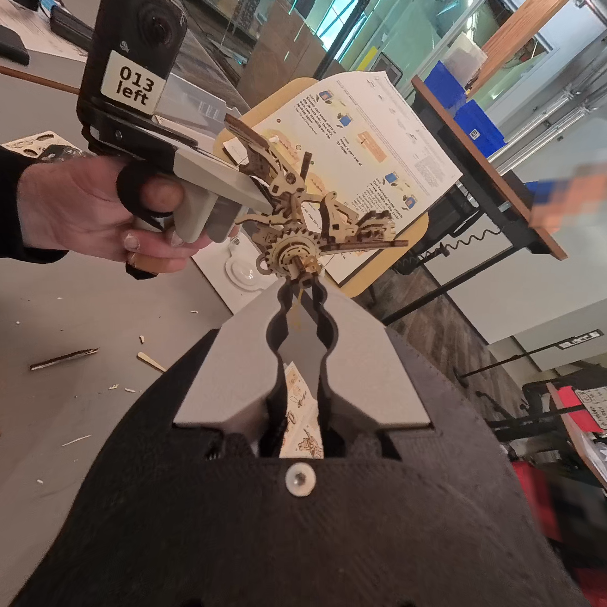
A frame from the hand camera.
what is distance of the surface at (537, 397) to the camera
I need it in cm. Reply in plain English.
The estimated depth of the surface at (537, 397) from the camera is 244.6 cm.
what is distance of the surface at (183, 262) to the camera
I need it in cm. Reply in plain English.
The estimated depth of the surface at (183, 262) from the camera is 23.9 cm.
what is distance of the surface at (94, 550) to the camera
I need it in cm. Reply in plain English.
The estimated depth of the surface at (94, 550) from the camera is 4.1 cm.
